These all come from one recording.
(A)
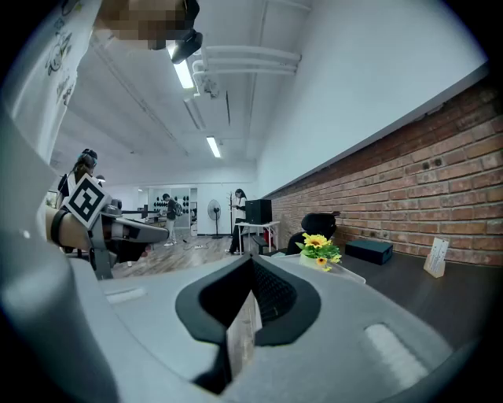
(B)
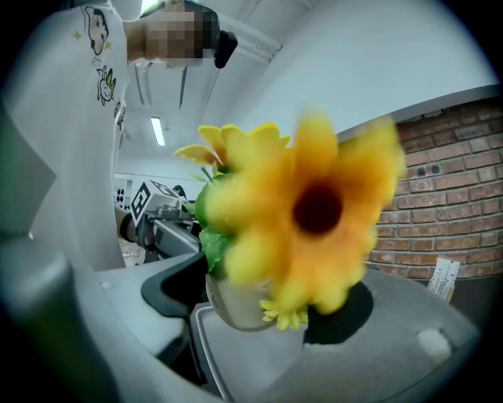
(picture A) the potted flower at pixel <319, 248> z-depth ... 0.41 metres
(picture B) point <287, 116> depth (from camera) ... 0.71 metres
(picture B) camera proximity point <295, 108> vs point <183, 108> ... point <295, 108>
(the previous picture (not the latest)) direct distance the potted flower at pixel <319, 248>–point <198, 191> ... 4.35 metres
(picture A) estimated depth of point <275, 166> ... 2.22 metres
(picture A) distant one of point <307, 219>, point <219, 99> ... point <219, 99>
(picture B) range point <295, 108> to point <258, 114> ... 0.52 metres
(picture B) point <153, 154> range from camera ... 2.92 metres
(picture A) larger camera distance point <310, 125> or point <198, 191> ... point <198, 191>
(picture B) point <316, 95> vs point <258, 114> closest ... point <316, 95>
